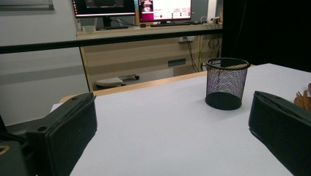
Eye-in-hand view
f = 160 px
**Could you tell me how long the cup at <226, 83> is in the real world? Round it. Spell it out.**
Twelve centimetres

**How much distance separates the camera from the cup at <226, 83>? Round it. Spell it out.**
Thirty-three centimetres

